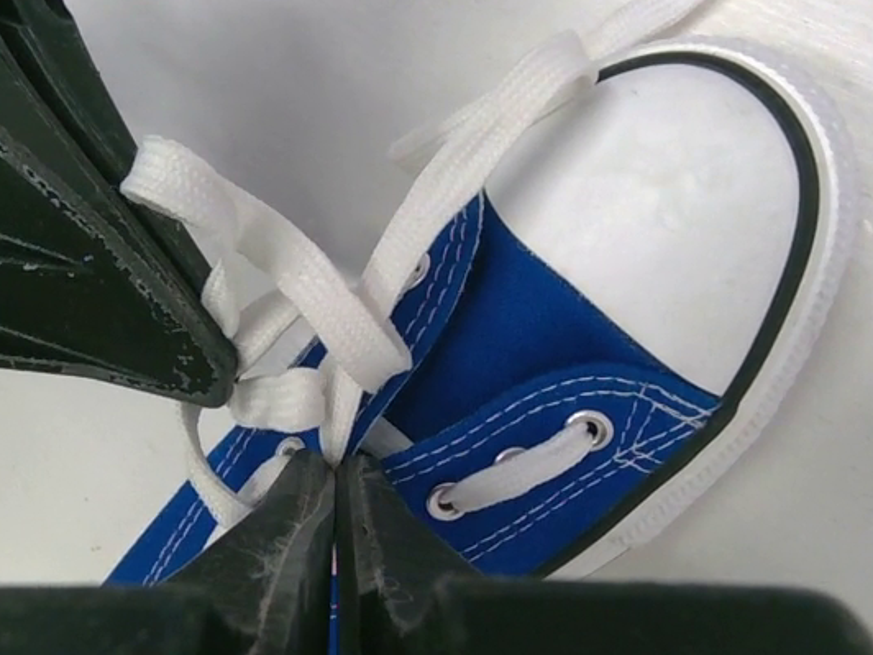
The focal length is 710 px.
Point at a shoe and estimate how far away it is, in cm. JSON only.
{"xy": [558, 357], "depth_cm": 14.2}
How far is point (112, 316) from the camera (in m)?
0.14
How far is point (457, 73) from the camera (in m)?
0.19
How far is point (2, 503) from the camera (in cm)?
29.2
